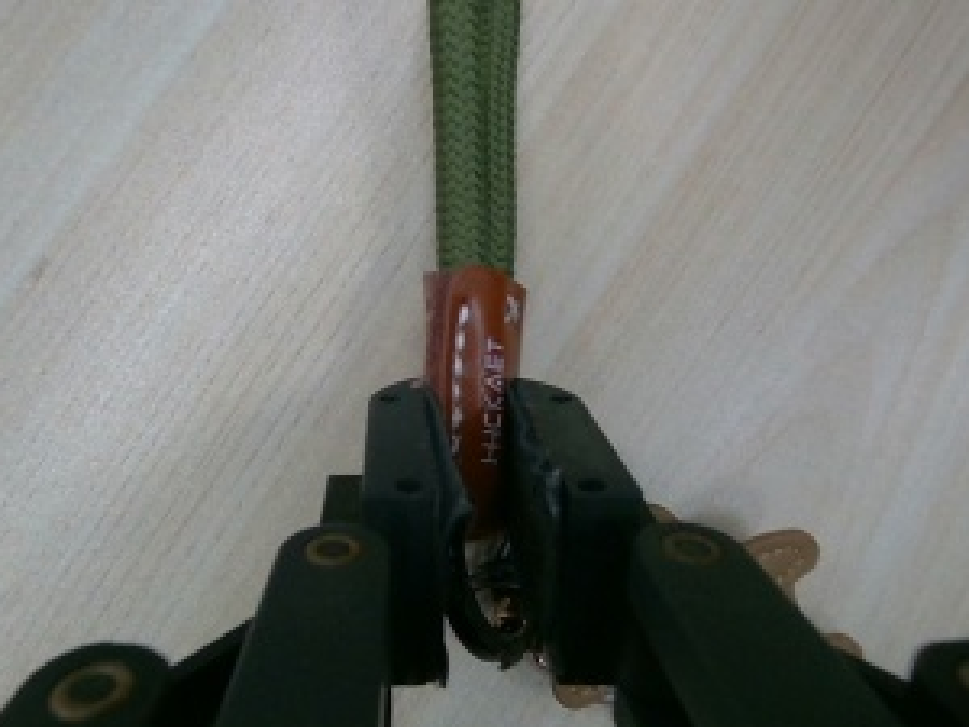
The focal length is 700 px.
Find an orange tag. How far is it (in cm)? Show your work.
Location: (476, 298)
Edge pixels: (474, 269), (483, 534)
Span in the image = sqrt((483 - 474)^2 + (534 - 269)^2) = 265 px
True span: about 3.7 cm
Distance from the camera = focal length * true span / span in the image = 700 * 3.7 / 265 = 9.8 cm
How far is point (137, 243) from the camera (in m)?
0.115
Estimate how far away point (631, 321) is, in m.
0.124
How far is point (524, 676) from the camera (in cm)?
12.0
